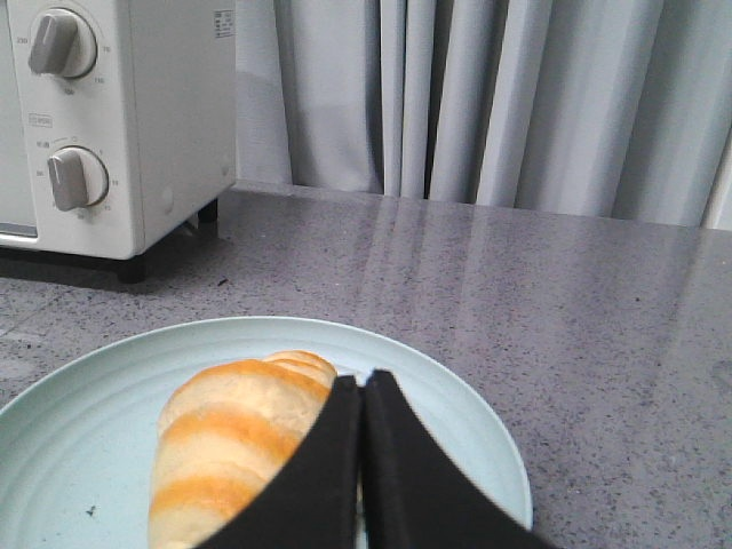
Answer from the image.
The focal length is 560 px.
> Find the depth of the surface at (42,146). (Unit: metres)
I'd estimate 0.344 m.
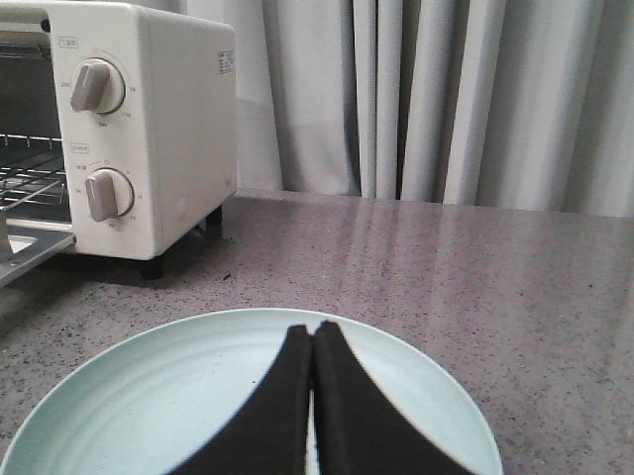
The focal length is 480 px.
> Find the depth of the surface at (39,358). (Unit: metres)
I'd estimate 0.297 m.
